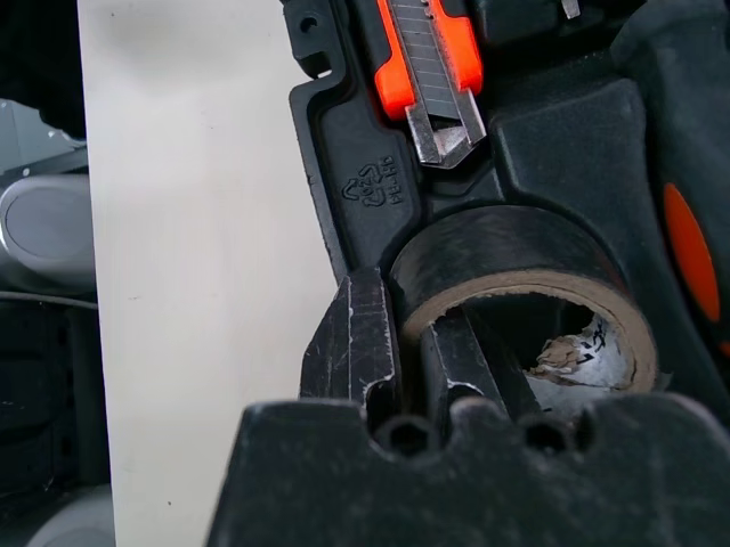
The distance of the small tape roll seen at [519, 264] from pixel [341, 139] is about 57 millimeters.
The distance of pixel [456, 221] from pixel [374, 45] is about 51 millimeters.
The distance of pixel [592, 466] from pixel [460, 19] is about 105 millimeters.
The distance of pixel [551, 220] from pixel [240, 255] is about 97 millimeters.
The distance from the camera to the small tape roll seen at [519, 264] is 79 millimeters.
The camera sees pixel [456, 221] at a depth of 106 millimeters.
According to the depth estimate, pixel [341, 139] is 114 millimeters from the camera.
